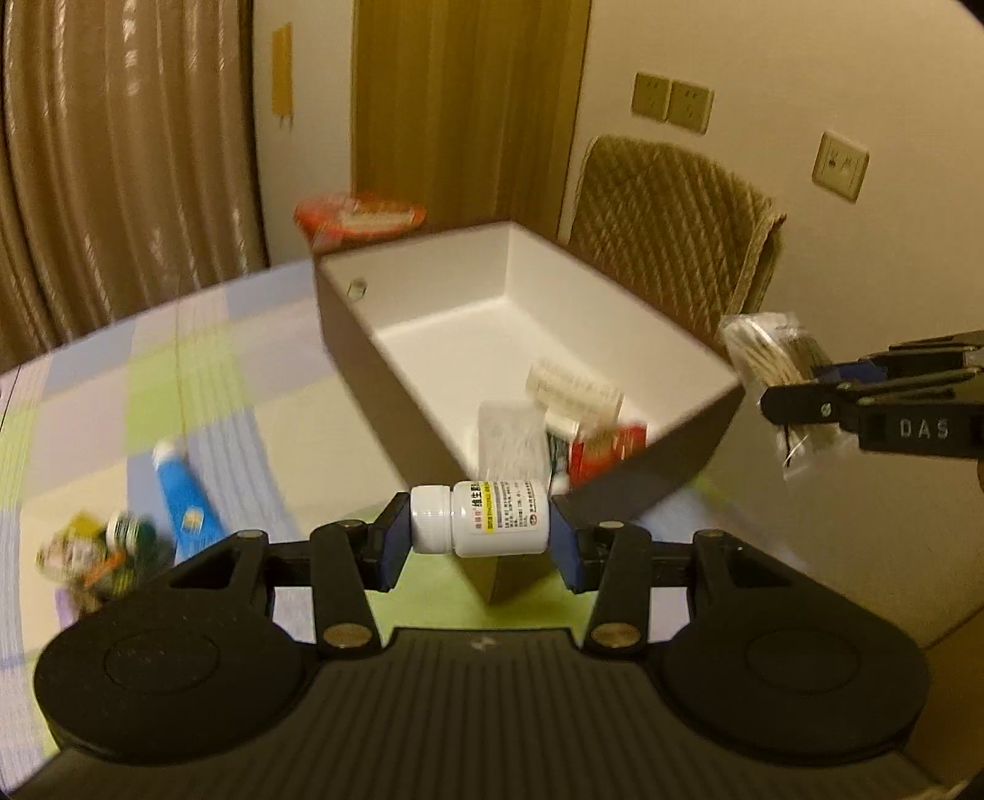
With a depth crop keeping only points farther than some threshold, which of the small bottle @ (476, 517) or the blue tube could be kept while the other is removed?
the blue tube

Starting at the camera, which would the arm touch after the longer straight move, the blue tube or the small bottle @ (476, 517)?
the blue tube

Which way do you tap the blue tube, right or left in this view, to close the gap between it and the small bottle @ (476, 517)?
right

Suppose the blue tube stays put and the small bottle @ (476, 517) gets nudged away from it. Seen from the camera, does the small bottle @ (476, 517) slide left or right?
right

